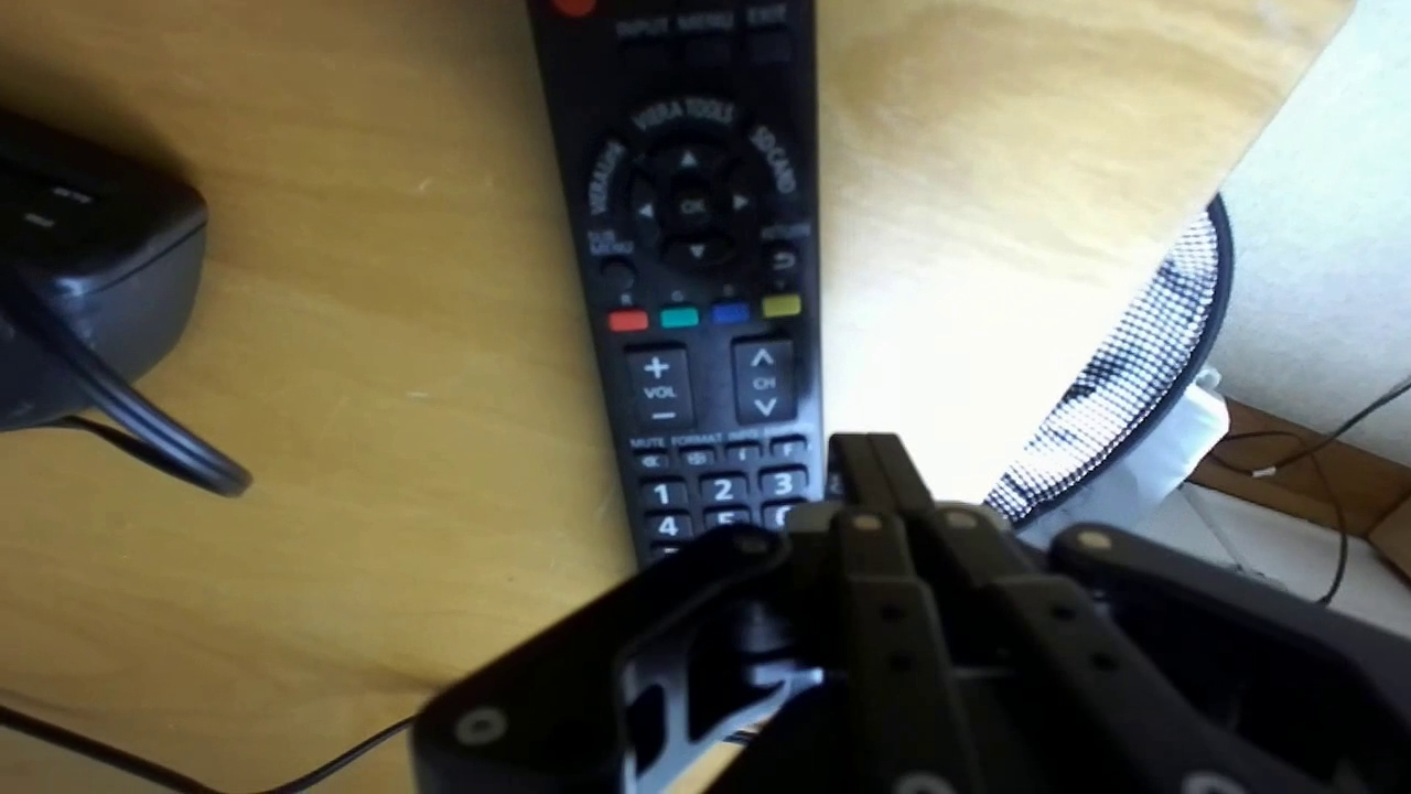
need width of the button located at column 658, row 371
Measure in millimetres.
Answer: 13
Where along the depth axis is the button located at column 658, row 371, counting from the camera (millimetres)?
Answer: 178
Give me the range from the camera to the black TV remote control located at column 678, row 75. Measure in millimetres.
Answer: 145
